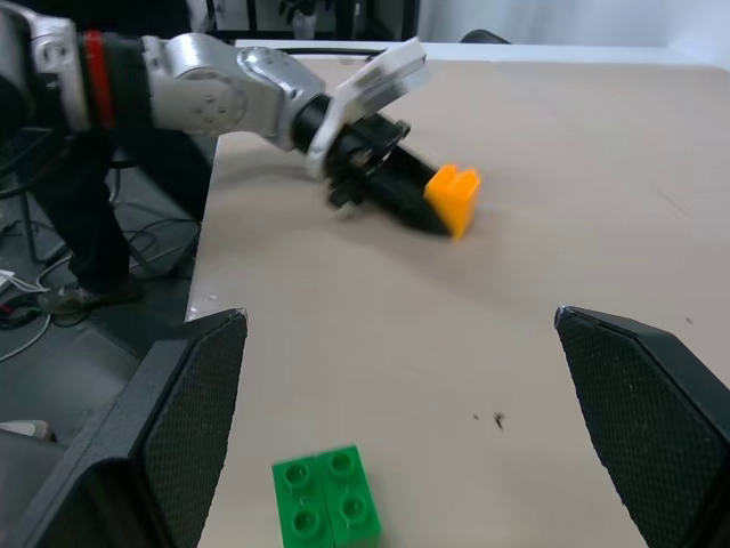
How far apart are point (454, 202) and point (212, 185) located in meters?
0.20

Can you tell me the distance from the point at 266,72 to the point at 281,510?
0.29m

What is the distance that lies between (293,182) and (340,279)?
12.8 centimetres

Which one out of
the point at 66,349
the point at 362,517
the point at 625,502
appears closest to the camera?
the point at 625,502

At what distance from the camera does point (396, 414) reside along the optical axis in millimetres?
210

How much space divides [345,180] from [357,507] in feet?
0.76

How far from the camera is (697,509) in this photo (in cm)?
6.1

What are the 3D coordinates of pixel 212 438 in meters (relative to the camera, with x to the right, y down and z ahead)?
(-0.026, 0.029, 0.079)

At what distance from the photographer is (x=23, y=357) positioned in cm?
116.6

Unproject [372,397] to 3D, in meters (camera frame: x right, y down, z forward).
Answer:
(0.006, 0.060, 0.217)

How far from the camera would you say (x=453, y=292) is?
0.28m

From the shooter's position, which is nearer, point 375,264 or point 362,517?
point 362,517

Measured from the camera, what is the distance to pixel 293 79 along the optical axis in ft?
1.10

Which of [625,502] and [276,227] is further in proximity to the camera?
[276,227]

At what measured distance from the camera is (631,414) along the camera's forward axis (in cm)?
7.5

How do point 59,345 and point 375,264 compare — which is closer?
point 375,264

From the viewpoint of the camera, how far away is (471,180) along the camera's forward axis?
321 millimetres

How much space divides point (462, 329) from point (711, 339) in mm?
142

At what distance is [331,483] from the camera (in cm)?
15.3

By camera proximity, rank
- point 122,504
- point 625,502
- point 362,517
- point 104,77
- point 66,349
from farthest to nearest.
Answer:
point 66,349, point 104,77, point 362,517, point 625,502, point 122,504

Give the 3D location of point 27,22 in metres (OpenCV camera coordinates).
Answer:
(-0.196, -0.149, 0.264)

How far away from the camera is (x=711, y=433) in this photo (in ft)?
0.20

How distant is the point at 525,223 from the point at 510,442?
0.19 m
